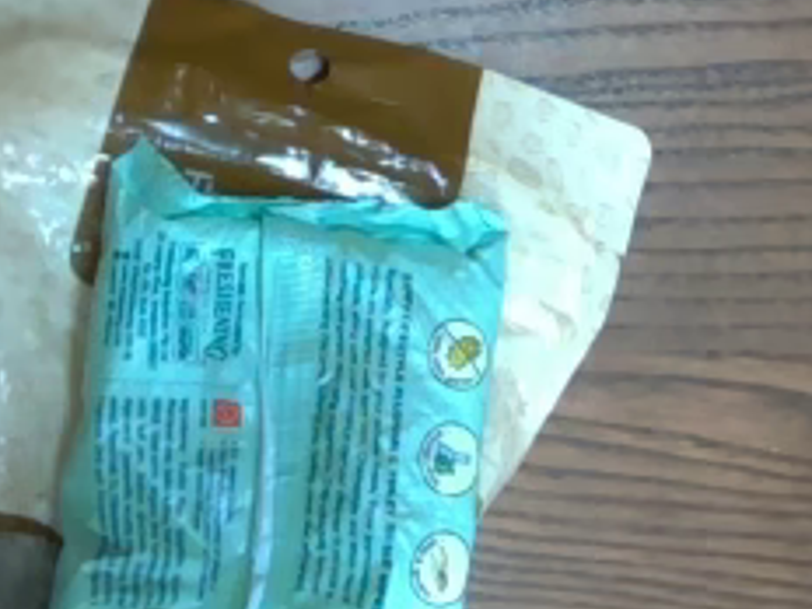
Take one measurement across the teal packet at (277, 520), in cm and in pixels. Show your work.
Real span ≈ 7.3 cm
Opposite edges: (60, 496), (470, 543)
Span in pixels = sqrt((470 - 60)^2 + (543 - 496)^2) = 413 px
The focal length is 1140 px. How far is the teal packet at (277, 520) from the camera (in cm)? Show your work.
Distance = focal length * real span / span in pixels = 1140 * 7.3 / 413 = 20.2 cm
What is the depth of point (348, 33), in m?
0.23
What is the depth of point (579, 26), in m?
0.24
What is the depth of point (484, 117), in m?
0.24
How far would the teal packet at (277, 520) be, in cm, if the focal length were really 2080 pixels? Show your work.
Distance = focal length * real span / span in pixels = 2080 * 7.3 / 413 = 36.8 cm
